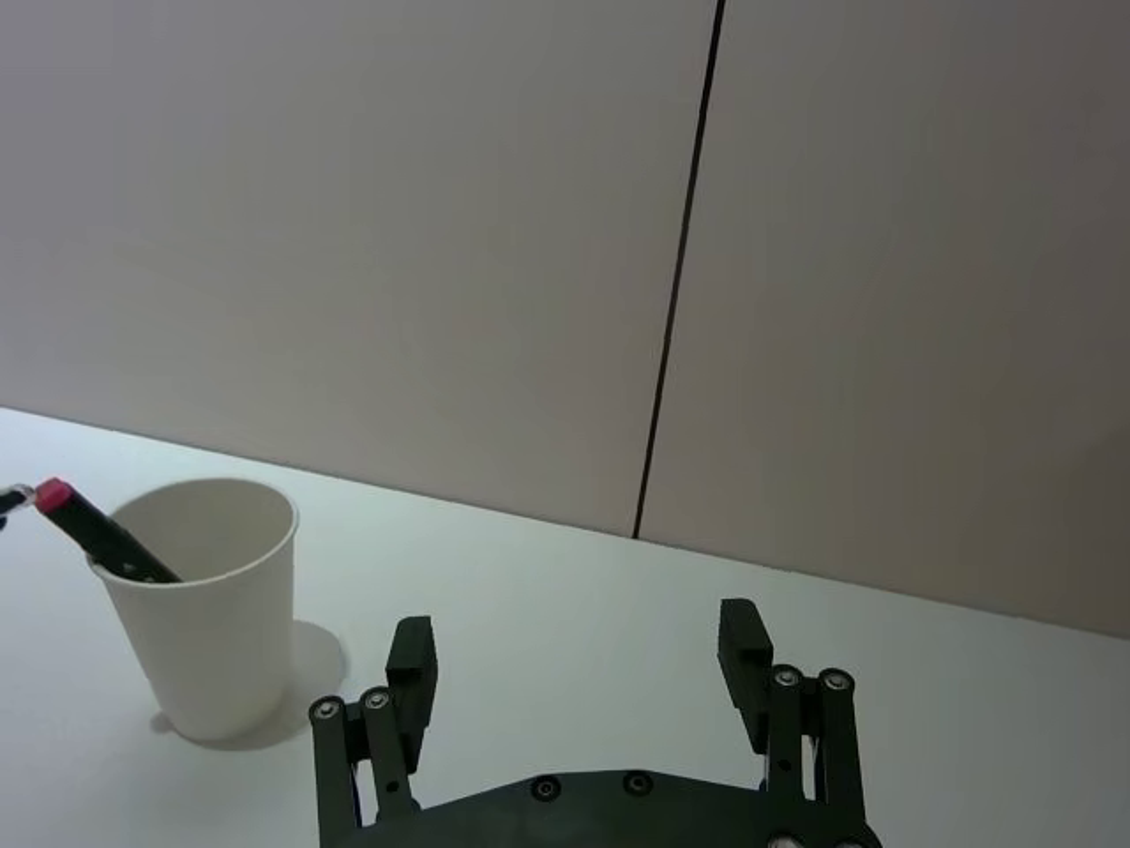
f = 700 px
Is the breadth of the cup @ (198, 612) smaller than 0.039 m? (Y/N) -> N
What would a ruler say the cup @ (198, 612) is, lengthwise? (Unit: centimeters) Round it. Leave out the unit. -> 13
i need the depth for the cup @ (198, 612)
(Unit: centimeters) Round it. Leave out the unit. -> 30
